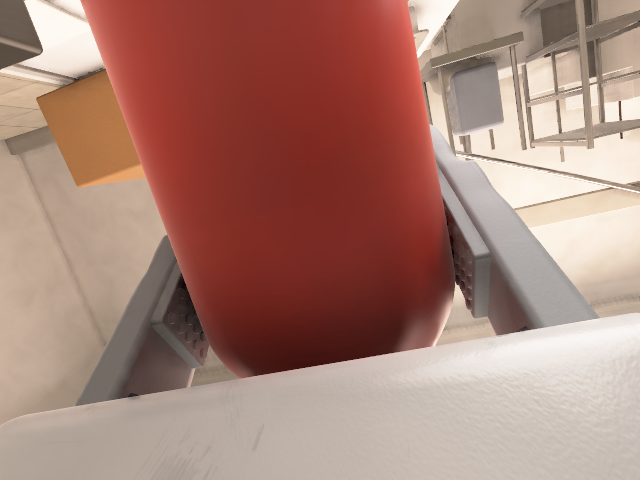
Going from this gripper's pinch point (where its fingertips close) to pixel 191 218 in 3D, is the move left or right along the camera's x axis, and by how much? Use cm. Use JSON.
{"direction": "left", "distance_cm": 2.4}

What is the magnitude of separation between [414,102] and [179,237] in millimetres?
58

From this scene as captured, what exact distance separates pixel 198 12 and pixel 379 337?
6.6 cm

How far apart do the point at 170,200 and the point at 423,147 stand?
5.5 cm

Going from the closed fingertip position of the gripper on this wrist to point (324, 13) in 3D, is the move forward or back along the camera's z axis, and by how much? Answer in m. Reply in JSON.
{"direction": "back", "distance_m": 0.085}

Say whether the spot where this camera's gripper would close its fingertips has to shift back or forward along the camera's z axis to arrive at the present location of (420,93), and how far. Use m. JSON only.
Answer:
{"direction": "back", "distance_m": 0.067}

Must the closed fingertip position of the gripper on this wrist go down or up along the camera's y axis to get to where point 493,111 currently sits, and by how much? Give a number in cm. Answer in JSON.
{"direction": "up", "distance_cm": 82.4}

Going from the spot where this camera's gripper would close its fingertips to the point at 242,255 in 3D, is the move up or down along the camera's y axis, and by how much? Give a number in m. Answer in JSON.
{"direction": "down", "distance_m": 0.031}

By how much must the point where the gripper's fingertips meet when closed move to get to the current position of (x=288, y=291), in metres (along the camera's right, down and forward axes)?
(-0.005, 0.038, -0.076)

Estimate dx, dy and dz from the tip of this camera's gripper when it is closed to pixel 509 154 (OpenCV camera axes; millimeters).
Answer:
(1971, -861, 3471)

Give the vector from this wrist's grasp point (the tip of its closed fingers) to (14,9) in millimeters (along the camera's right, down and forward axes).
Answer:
(-222, -141, 111)

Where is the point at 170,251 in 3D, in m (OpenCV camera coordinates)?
(-0.045, 0.003, 0.105)

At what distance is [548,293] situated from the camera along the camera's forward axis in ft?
0.201

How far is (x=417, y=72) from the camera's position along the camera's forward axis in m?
0.076

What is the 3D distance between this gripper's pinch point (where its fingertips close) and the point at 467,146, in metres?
2.888

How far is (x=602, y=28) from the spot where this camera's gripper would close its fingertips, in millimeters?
2750

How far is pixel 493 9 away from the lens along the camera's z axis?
239.1cm

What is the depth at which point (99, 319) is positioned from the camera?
15.274 ft

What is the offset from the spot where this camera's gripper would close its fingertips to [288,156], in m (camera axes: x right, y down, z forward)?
(-0.004, 0.013, -0.083)

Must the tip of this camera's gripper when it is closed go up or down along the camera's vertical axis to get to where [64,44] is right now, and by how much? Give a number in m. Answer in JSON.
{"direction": "up", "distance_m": 0.266}
